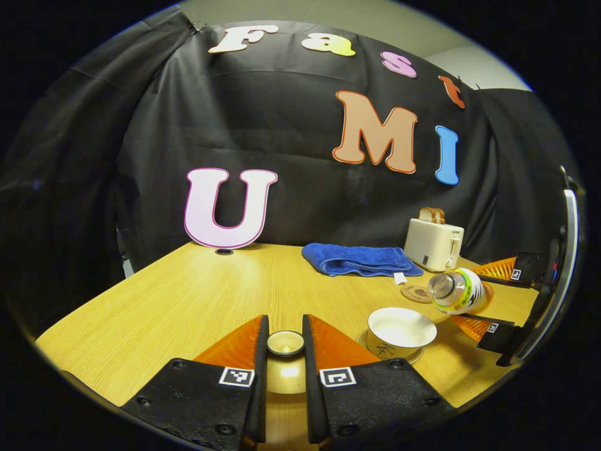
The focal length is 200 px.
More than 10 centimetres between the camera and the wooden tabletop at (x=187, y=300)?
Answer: Yes.
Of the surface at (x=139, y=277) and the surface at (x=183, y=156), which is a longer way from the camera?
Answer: The surface at (x=183, y=156).
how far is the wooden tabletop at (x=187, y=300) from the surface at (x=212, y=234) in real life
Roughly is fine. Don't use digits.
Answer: Thirty-five centimetres.
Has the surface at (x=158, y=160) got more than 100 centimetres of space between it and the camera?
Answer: No.
